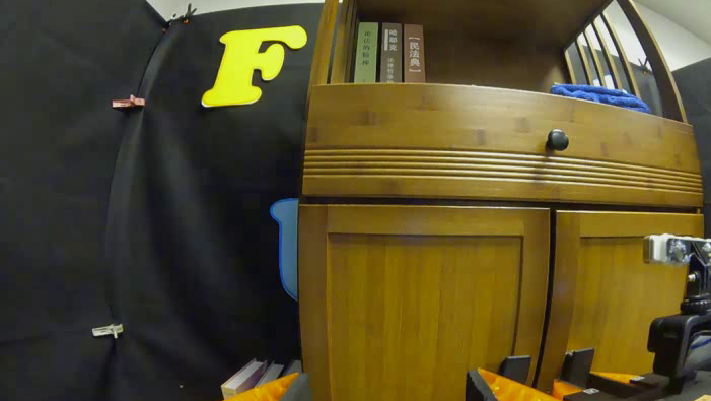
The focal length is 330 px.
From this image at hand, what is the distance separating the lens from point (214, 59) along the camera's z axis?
0.799 meters

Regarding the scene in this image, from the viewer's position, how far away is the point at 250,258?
72.9cm

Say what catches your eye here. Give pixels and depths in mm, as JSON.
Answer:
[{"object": "round knob", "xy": [557, 139], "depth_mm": 288}, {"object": "blue cloth", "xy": [597, 94], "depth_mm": 334}, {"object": "wooden shoe cabinet", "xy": [501, 156], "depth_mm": 312}]

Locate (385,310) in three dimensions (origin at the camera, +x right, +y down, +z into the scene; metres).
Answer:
(0.031, 0.131, 0.322)

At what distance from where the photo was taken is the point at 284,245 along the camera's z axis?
0.700 metres

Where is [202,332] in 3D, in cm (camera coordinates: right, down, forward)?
(-40.9, 37.7, 71.3)

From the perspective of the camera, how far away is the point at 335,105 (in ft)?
1.136

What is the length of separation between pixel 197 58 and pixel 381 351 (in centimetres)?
96.9

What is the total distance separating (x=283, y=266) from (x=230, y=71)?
0.607 metres

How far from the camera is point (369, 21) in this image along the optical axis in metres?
0.654

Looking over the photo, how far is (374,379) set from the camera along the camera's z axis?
1.041 feet

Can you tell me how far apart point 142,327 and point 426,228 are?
2.663 feet

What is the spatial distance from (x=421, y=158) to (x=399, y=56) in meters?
0.341

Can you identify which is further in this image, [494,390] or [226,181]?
[226,181]

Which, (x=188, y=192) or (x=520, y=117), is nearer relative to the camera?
(x=520, y=117)

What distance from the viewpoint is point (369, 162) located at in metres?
0.334

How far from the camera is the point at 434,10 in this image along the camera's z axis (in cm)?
59.3

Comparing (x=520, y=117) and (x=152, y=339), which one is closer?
(x=520, y=117)
